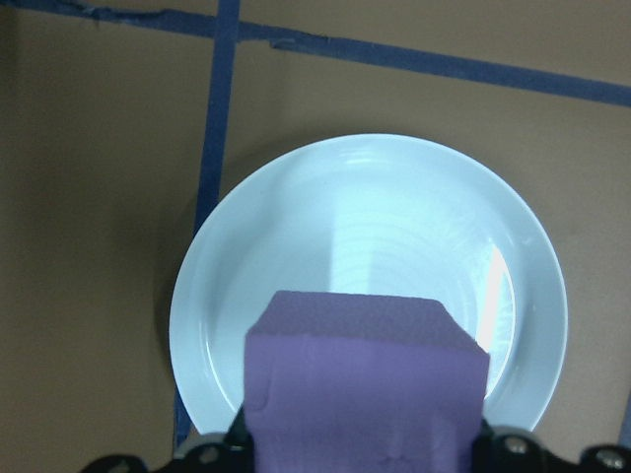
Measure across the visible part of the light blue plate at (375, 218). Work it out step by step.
Real size ~ 18.9 cm
Edge pixels: (175, 284), (564, 281)
Size in the image = sqrt((564 - 175)**2 + (284 - 281)**2) = 389 px
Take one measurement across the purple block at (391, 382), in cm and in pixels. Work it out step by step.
Real size ~ 6.2 cm
Edge pixels: (245, 382), (485, 382)
Size in the image = 485 - 245 = 240 px
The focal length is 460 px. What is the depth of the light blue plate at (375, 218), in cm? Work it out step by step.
Distance from the camera = focal length * real size / size in the image = 460 * 18.9 / 389 = 22.3 cm
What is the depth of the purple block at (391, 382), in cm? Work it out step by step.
Distance from the camera = focal length * real size / size in the image = 460 * 6.2 / 240 = 11.9 cm
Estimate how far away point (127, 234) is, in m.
0.22
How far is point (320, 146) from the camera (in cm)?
21.0
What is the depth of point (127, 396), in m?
0.23
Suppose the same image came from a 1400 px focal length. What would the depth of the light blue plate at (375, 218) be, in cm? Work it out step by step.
Distance from the camera = focal length * real size / size in the image = 1400 * 18.9 / 389 = 68.0 cm
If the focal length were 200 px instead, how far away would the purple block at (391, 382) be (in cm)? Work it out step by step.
Distance from the camera = focal length * real size / size in the image = 200 * 6.2 / 240 = 5.2 cm
